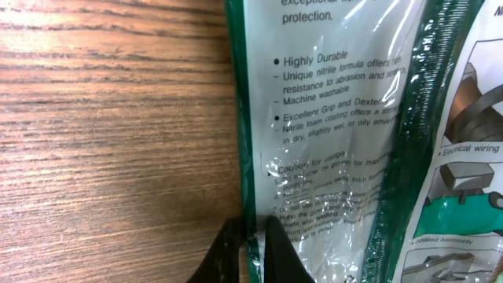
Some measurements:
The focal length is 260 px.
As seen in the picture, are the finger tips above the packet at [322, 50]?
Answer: No
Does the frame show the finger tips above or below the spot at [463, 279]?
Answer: Above
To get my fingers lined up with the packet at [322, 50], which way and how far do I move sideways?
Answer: Right 2.1 cm
